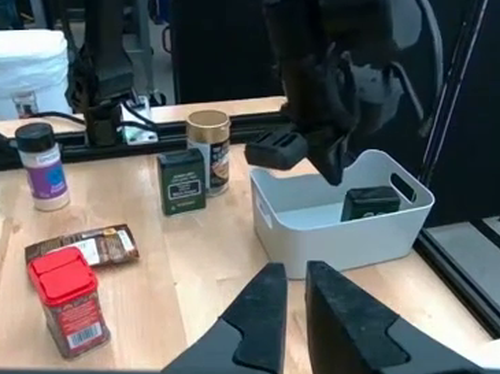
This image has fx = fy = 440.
Q: If the arm reached for the image centre instead of the dark lid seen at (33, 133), which way would it need to shift to reach the dark lid, left or right?
A: Left
Q: Where would you grab the dark lid, its right or left side, to pull it in toward the middle of the image?
A: Right
